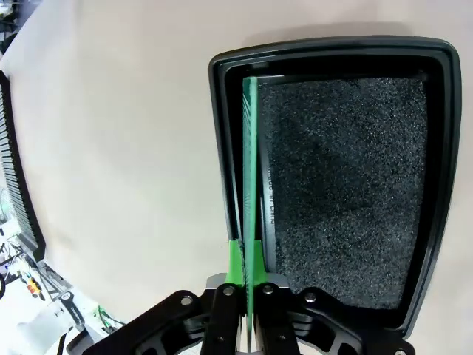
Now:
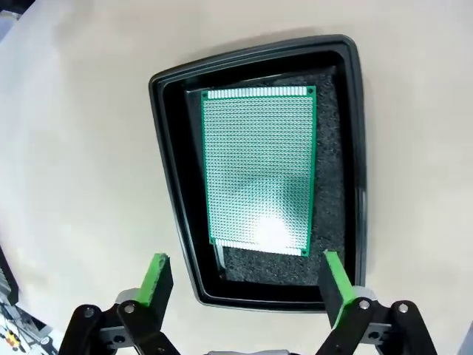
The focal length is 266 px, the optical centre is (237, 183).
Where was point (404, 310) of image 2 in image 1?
on the gripper
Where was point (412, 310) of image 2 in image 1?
on the gripper
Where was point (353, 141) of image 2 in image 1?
[442, 167]
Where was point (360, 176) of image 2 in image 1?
[442, 207]
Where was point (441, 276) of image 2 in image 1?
out of view
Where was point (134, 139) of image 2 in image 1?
[185, 123]
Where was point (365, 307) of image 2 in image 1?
on the gripper
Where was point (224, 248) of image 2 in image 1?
[276, 255]
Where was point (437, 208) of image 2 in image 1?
out of view
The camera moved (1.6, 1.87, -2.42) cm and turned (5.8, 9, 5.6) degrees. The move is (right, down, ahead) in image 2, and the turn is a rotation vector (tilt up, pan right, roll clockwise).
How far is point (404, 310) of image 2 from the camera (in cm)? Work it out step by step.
In image 1: it moves with the camera, so can't triangulate
Depth by eye: about 7.9 cm
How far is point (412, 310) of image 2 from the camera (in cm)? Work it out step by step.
In image 1: it moves with the camera, so can't triangulate
Depth by eye: about 7.7 cm
